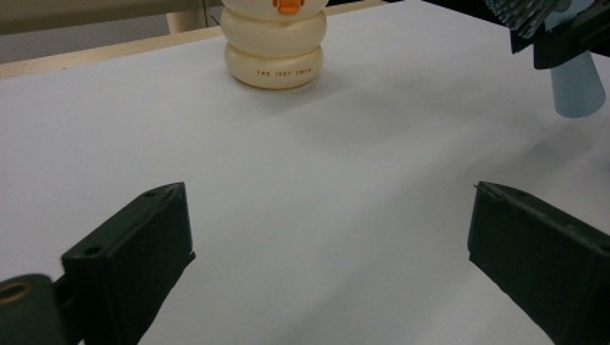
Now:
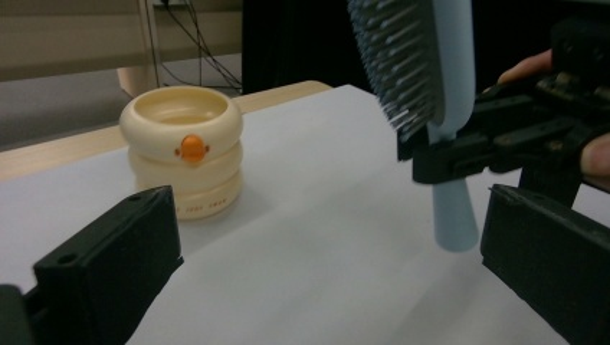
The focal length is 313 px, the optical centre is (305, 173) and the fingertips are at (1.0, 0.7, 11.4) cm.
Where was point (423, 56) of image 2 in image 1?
out of view
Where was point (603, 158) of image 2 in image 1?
out of view
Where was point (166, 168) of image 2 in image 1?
[258, 27]
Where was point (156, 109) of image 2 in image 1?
out of view
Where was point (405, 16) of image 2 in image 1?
out of view
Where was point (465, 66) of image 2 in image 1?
out of view
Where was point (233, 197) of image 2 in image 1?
[316, 72]
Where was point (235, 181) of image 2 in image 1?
[318, 55]
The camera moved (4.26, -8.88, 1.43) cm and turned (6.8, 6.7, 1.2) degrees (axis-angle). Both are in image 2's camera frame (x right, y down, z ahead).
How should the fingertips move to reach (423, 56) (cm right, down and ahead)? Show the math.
Match in image 1: out of view, so can't triangulate
Depth ≈ 12.7 cm
Right of the camera = (x − centre x) × depth ÷ focal length = (423 − 305) × 12.7 ÷ 313 = 4.8 cm
Down from the camera = (y − centre y) × depth ÷ focal length = (56 − 173) × 12.7 ÷ 313 = -4.7 cm
From the fingertips = (right, down, depth) − fingertips = (4.8, -4.7, 12.7) − (1.0, 0.7, 11.4) = (3.8, -5.4, 1.3) cm
Would the fingertips close on that exact spot? no
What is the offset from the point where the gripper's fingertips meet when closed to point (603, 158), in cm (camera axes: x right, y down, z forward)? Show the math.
Match in image 1: out of view, so can't triangulate
Depth ≈ 14.8 cm
Right of the camera = (x − centre x) × depth ÷ focal length = (603 − 305) × 14.8 ÷ 313 = 14.1 cm
Down from the camera = (y − centre y) × depth ÷ focal length = (158 − 173) × 14.8 ÷ 313 = -0.7 cm
From the fingertips = (right, down, depth) − fingertips = (14.1, -0.7, 14.8) − (1.0, 0.7, 11.4) = (13.1, -1.4, 3.4) cm
Would the fingertips close on that exact spot? no
